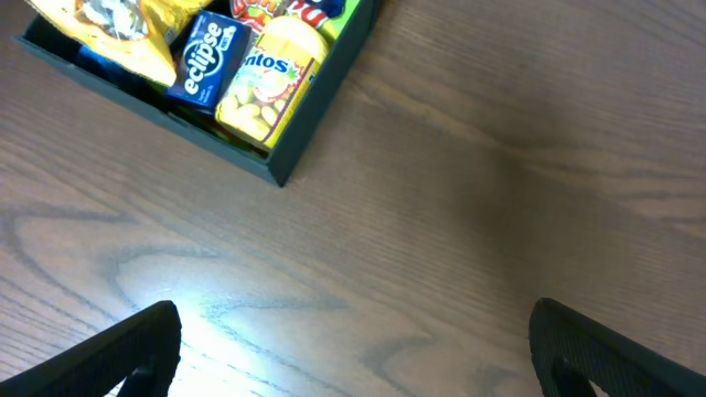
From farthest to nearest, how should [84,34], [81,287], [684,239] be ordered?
[684,239]
[81,287]
[84,34]

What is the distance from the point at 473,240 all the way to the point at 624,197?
0.158 m

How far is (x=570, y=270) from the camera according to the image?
0.325 m

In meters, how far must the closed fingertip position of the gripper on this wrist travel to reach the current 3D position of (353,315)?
0.220

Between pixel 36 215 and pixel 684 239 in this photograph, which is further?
pixel 684 239

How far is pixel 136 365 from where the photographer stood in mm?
80

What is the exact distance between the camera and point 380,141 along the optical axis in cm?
33.2

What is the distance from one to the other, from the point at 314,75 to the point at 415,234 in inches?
6.29

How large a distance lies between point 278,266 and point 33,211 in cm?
21.1

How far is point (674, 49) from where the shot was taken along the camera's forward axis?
0.373 metres

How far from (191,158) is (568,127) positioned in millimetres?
358

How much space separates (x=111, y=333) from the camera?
0.250ft

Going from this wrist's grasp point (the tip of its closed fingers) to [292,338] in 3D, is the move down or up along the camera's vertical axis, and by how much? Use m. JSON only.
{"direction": "down", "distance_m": 0.083}

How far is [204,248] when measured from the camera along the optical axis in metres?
0.305

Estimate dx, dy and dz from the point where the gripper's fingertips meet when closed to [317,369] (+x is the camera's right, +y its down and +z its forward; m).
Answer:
(-0.027, 0.109, 0.201)

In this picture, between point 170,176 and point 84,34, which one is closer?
point 84,34

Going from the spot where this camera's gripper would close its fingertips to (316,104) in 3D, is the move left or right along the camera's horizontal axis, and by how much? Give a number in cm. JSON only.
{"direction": "left", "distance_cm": 2.6}

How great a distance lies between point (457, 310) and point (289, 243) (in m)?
0.158

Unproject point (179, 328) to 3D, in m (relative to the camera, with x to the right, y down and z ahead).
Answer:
(-0.048, 0.037, 0.099)

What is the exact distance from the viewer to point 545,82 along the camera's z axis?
1.166ft

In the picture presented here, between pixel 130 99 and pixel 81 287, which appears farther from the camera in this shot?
pixel 81 287

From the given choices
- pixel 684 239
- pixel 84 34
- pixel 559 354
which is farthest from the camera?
pixel 684 239

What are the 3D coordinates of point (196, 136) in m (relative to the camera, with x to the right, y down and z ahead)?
(-0.114, -0.045, 0.267)

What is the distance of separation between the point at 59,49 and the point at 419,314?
35.9cm

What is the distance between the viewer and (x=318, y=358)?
0.974 ft

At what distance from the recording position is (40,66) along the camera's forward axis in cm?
32.0

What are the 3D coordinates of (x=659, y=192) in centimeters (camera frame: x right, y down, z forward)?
(30.1, -0.4, 34.4)
